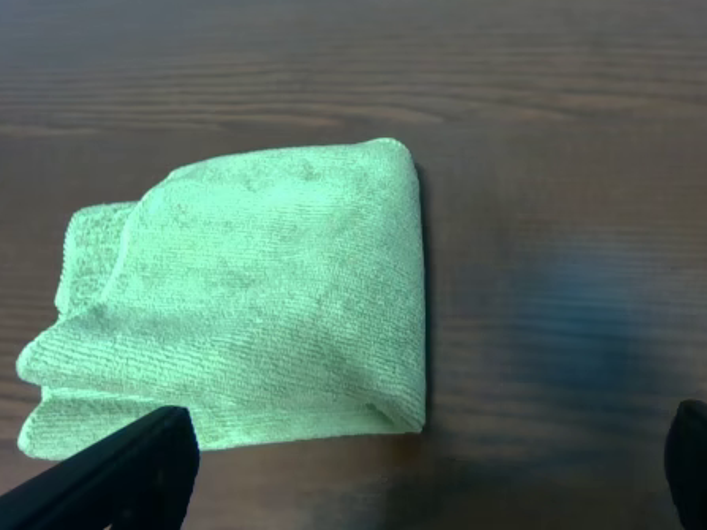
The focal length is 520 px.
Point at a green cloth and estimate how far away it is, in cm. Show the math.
Pixel: (239, 298)
Edges: (58, 316), (422, 283)
Size in the image = sqrt((422 - 58)^2 + (316 - 283)^2) = 365 px
Actual size ≈ 14.7 cm
Depth = focal length * actual size / size in the image = 520 * 14.7 / 365 = 20.9 cm
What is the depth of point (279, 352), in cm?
17.4
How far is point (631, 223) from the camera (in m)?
0.240
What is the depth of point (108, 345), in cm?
17.5
